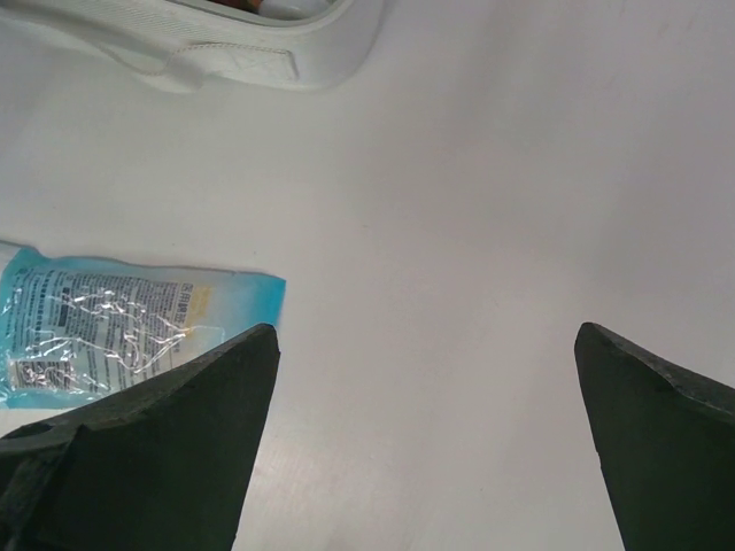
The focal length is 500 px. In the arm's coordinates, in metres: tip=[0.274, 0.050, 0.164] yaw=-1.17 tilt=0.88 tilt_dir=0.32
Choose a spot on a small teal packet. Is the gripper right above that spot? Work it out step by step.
Small teal packet: at (71, 326)
Going straight down, the gripper lands at: (402, 298)
Offset right in the image ~ -0.184 m
Offset up in the image ~ -0.013 m
Image right, in the arm's axes = (cos(yaw), sin(yaw)) = (cos(-1.17), sin(-1.17)) = (0.390, -0.921)
Image up, in the arm's axes = (-sin(yaw), cos(yaw)) = (0.921, 0.390)
Move = offset right * image right + offset up * image up = -0.184 * (0.390, -0.921) + (-0.013) * (0.921, 0.390) = (-0.084, 0.164) m
Target = tip + move = (0.274, 0.050) + (-0.084, 0.164) = (0.190, 0.214) m
Length of the move = sqrt((-0.084)**2 + 0.164**2) = 0.184 m
Lined up (within 0.02 m)? 0.184 >= 0.02, so no
